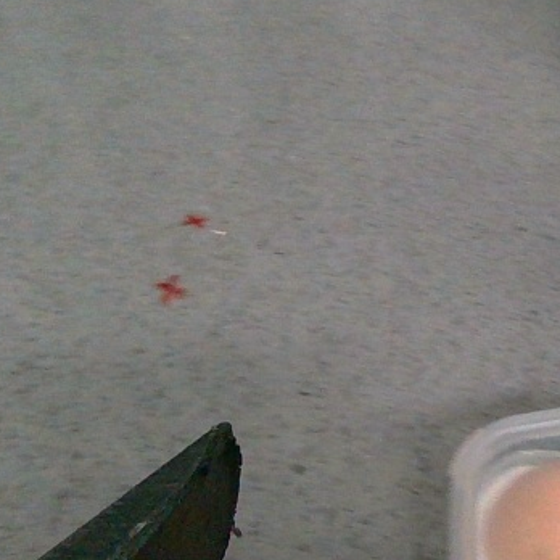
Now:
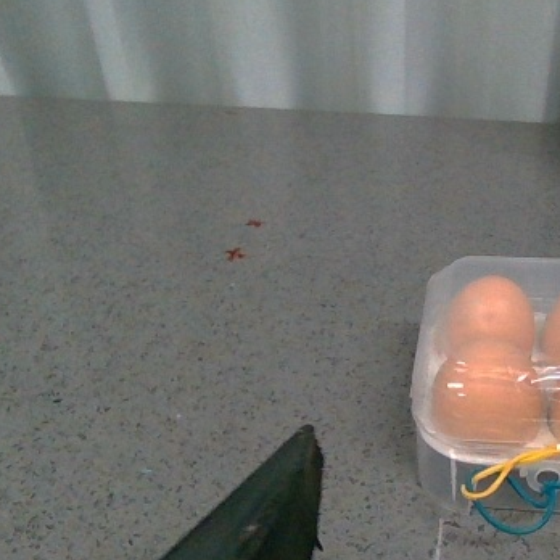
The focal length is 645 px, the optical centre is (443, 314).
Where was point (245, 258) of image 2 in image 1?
[186, 297]
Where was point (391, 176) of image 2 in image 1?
[378, 110]
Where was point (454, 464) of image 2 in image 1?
out of view
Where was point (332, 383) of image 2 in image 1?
out of view
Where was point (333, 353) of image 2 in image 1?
[327, 501]
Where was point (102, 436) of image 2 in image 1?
out of view
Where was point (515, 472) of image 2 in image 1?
out of view
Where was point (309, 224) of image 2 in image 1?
[272, 218]
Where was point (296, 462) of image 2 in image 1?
on the gripper
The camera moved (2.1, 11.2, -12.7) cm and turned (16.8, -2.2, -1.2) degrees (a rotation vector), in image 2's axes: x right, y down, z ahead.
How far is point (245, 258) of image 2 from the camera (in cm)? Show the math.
Same point in image 1: (186, 297)
Lens distortion: small
With the camera's turn undone = (186, 297) rotated by (-16.8, 2.2, 1.2) degrees = (204, 484)
Disparity in y = 484 - 258 = 226 px
Pixels from centre = 484 - 314 = 170 px
Depth = (focal length * move down - pixels from centre * move ahead) / disparity = (645 * 11.2 - 170 * (-12.7)) / 226 = (7224 - (-2159)) / 226 = 9383 / 226 = 41.5 cm
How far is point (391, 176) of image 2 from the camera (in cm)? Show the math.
Same point in image 1: (378, 110)
Lens distortion: small
With the camera's turn undone = (378, 110) rotated by (-16.8, 2.2, 1.2) degrees = (408, 305)
Disparity in y = 305 - 176 = 129 px
Pixels from centre = 305 - 314 = -9 px
Depth = (focal length * move down - pixels from centre * move ahead) / disparity = (645 * 11.2 - (-9) * (-12.7)) / 129 = (7224 - 114.3) / 129 = 7109.7 / 129 = 55.1 cm
